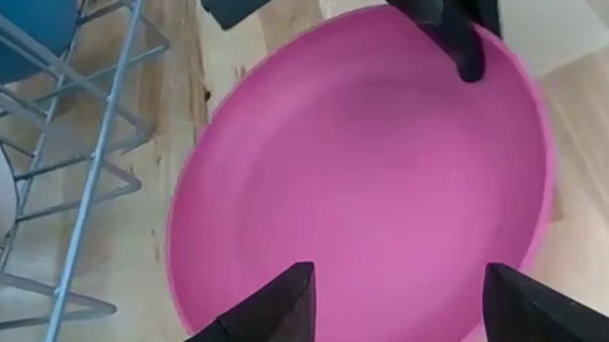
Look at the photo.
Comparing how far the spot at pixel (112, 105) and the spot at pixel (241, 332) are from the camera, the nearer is the spot at pixel (241, 332).
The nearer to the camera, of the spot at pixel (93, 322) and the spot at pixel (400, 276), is the spot at pixel (400, 276).
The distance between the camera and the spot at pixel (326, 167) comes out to 255 mm.
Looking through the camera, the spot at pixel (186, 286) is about 224 mm away.
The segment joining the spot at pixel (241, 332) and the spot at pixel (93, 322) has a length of 258 mm.
